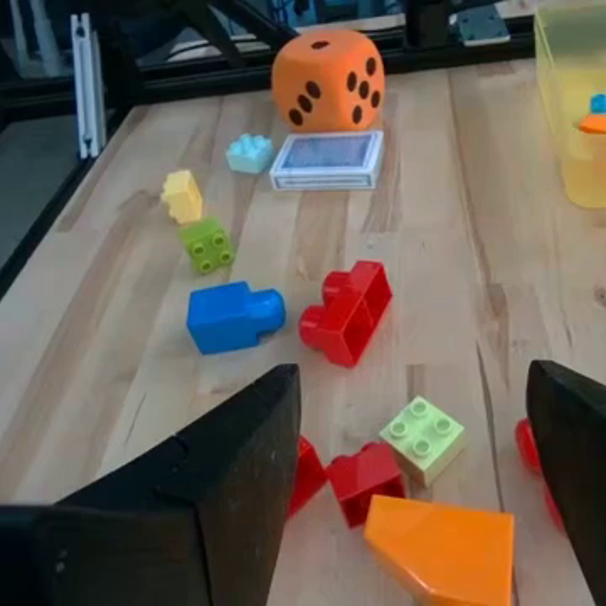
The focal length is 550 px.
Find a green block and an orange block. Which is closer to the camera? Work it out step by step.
Green block: at (423, 430), depth ≈ 28.0 cm
Orange block: at (440, 539), depth ≈ 22.9 cm
Depths: 22.9 < 28.0
Answer: orange block
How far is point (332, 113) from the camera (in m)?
0.506
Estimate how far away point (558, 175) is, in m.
0.449
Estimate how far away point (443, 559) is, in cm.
22.3
